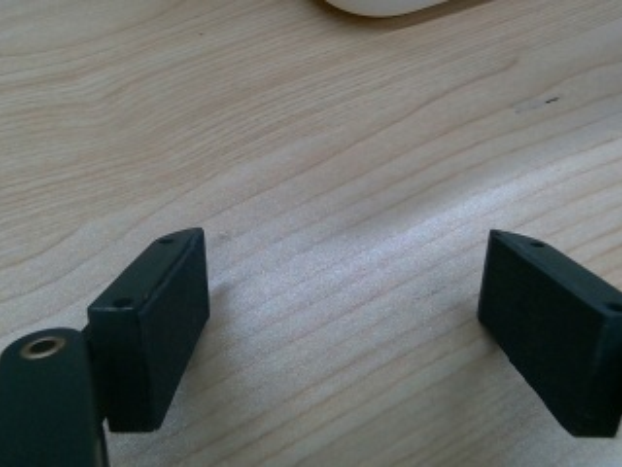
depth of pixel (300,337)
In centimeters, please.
10.2 cm.
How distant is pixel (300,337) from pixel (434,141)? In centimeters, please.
7.5 cm.
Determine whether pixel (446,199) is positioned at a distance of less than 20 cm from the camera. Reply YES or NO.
YES.
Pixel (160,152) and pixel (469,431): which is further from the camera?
Pixel (160,152).
